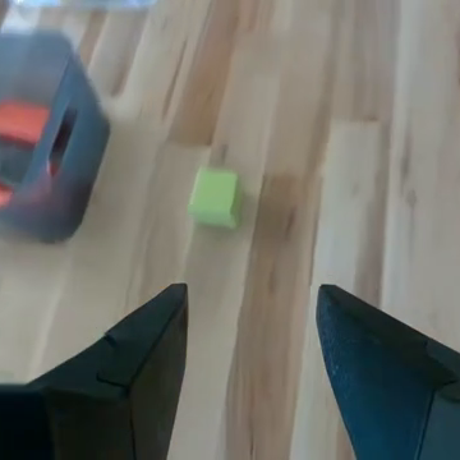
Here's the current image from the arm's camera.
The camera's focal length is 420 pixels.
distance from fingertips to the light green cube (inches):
6.5
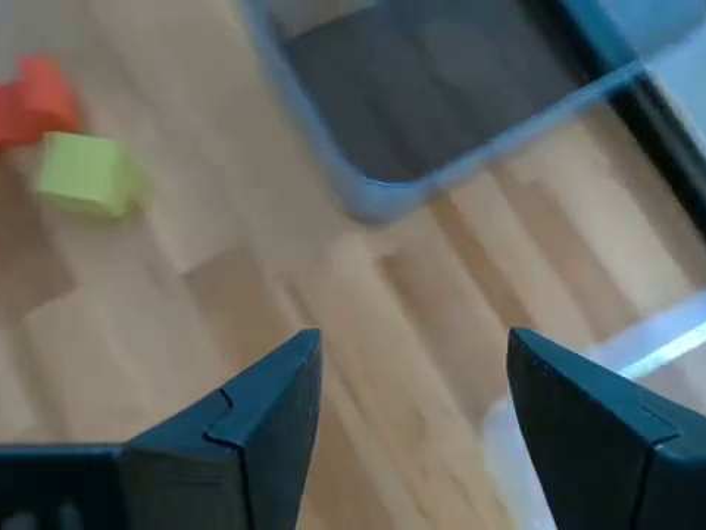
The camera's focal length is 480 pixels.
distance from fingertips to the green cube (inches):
7.6
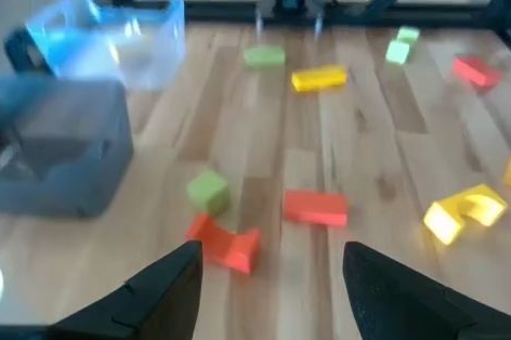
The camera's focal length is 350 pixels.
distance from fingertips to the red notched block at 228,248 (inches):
8.1
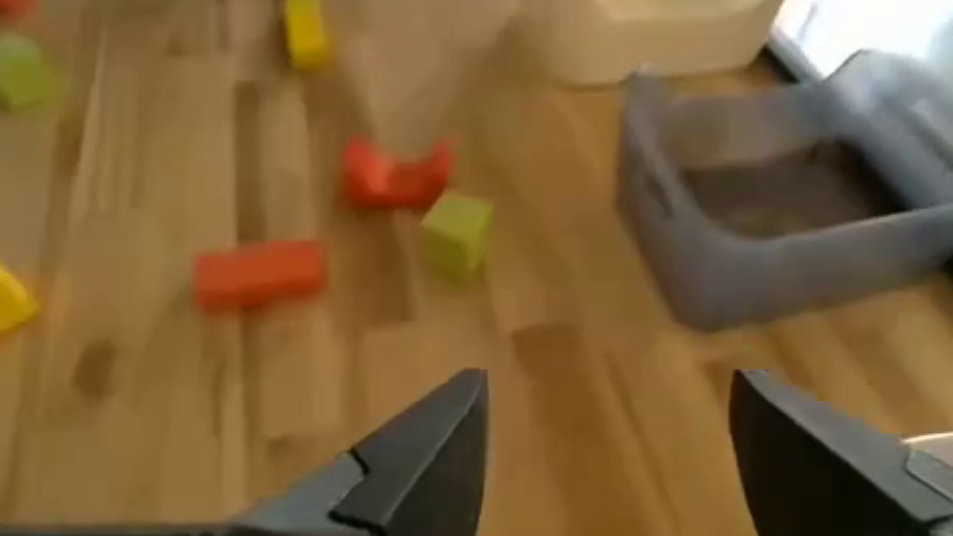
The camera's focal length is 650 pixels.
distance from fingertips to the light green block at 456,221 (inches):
10.3
